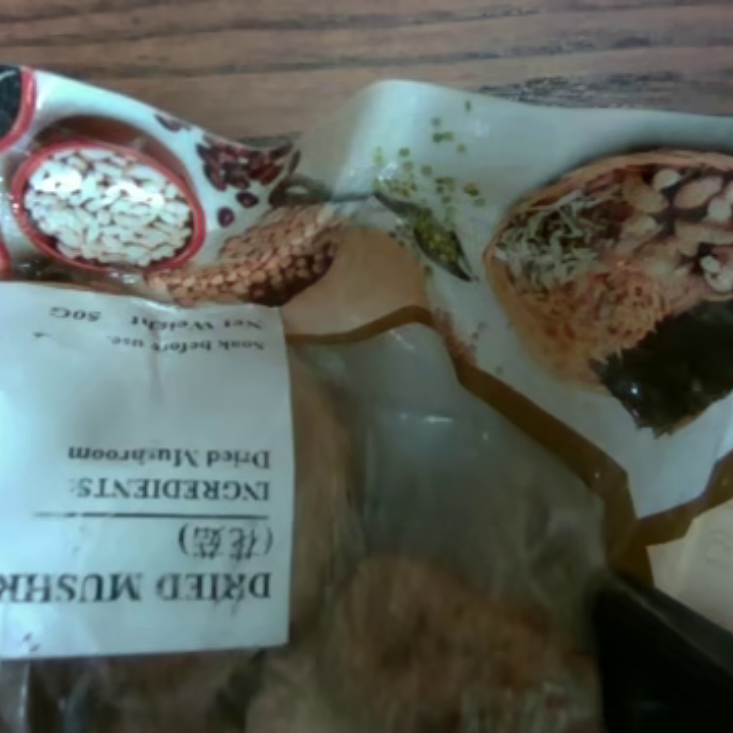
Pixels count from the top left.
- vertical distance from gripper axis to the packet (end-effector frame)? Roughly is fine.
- To bring the jaws onto the packet vertically in the wrist view, the gripper should travel 0.04 m up.
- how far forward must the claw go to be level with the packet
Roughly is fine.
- Moving straight along its axis, the tool tip reaches the level of the packet after 0.01 m.
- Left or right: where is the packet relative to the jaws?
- In this image, the packet sits on the gripper's right.
